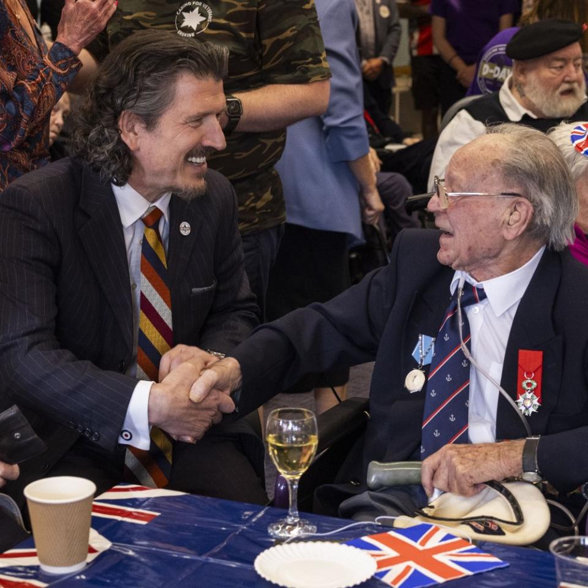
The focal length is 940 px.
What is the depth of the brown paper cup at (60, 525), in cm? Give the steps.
Endpoints: (59, 476), (59, 575)
Actual size ≈ 15.2 cm
Size in pixels = 575 − 476 = 99 px
Distance from the camera = focal length × actual size / size in pixels = 940 × 15.2 / 99 = 144.3 cm
